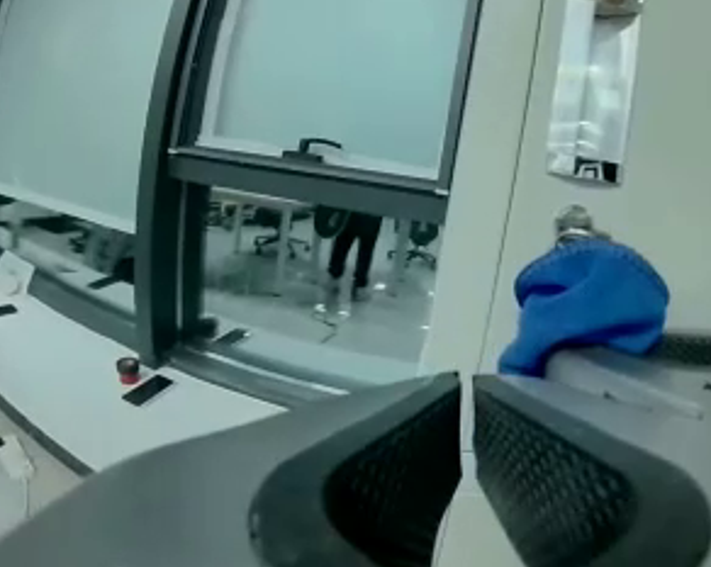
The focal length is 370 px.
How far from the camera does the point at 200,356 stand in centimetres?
129.3

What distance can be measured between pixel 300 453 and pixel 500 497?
62mm

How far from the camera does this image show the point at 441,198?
846mm

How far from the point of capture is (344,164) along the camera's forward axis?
95.6 centimetres

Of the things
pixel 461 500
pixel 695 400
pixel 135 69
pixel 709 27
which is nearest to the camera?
pixel 695 400

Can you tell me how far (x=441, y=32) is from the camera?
0.79 metres

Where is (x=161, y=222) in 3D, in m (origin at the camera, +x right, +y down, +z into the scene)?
(-0.606, -0.164, 1.140)

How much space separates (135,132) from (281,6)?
2.179 ft

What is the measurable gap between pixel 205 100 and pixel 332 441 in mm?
1241

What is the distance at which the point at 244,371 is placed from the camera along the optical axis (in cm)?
126.1

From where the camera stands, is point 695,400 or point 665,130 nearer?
point 695,400

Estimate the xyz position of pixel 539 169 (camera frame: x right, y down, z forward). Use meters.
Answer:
(0.087, -0.053, 0.155)

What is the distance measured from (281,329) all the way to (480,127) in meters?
1.42

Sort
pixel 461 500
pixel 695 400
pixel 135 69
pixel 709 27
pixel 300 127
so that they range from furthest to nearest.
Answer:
pixel 135 69 > pixel 300 127 > pixel 461 500 > pixel 709 27 > pixel 695 400

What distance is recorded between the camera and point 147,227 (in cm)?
111.9

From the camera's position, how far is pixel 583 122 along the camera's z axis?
141mm

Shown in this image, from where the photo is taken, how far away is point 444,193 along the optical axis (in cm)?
83.6

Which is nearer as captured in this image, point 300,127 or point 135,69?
point 300,127

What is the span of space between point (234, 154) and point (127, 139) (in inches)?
20.26

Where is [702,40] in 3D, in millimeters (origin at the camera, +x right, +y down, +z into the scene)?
(175, -121, 105)

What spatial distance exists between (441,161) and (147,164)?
0.88 meters

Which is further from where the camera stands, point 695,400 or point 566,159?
point 566,159

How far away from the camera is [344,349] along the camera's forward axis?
1.41 meters
